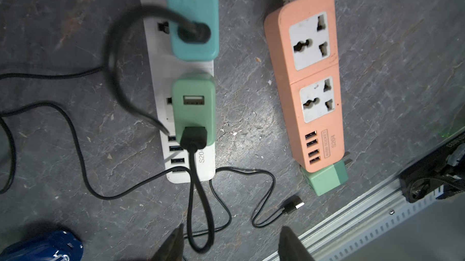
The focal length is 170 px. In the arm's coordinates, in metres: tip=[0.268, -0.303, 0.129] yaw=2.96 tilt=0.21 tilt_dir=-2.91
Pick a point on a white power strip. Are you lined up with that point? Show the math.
White power strip: at (208, 167)
Where the gripper would land: (214, 165)
Error right in the picture ≈ -0.006 m
Error up in the picture ≈ -0.001 m
Picture right, in the arm's axes = (cos(yaw), sin(yaw)) = (cos(2.96), sin(2.96)) = (-0.984, 0.181)
Picture up, in the arm's axes = (-sin(yaw), cos(yaw)) = (-0.181, -0.984)
Move = error right * picture right + error up * picture up = -0.006 * (-0.984, 0.181) + (-0.001) * (-0.181, -0.984) = (0.006, 0.000) m
Target = tip + move = (0.268, -0.303) + (0.006, 0.000) = (0.274, -0.303) m
Length of the move = sqrt(0.006^2 + 0.000^2) = 0.006 m
Lined up (within 0.02 m)? 0.006 < 0.02, so yes
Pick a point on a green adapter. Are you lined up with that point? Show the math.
Green adapter: at (194, 111)
Where the gripper would land: (214, 165)
Error right in the picture ≈ -0.014 m
Error up in the picture ≈ 0.060 m
Picture right, in the arm's axes = (cos(yaw), sin(yaw)) = (cos(2.96), sin(2.96)) = (-0.984, 0.181)
Picture up, in the arm's axes = (-sin(yaw), cos(yaw)) = (-0.181, -0.984)
Move = error right * picture right + error up * picture up = -0.014 * (-0.984, 0.181) + 0.060 * (-0.181, -0.984) = (0.003, -0.062) m
Target = tip + move = (0.268, -0.303) + (0.003, -0.062) = (0.271, -0.365) m
Length of the move = sqrt(0.003^2 + (-0.062)^2) = 0.062 m
Lined up (within 0.02 m)? 0.062 >= 0.02, so no
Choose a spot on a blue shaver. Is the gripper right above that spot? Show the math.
Blue shaver: at (39, 258)
Where the gripper would land: (214, 165)
Error right in the picture ≈ -0.187 m
Error up in the picture ≈ -0.088 m
Picture right, in the arm's axes = (cos(yaw), sin(yaw)) = (cos(2.96), sin(2.96)) = (-0.984, 0.181)
Picture up, in the arm's axes = (-sin(yaw), cos(yaw)) = (-0.181, -0.984)
Move = error right * picture right + error up * picture up = -0.187 * (-0.984, 0.181) + (-0.088) * (-0.181, -0.984) = (0.200, 0.053) m
Target = tip + move = (0.268, -0.303) + (0.200, 0.053) = (0.468, -0.250) m
Length of the move = sqrt(0.200^2 + 0.053^2) = 0.207 m
Lined up (within 0.02 m)? 0.207 >= 0.02, so no
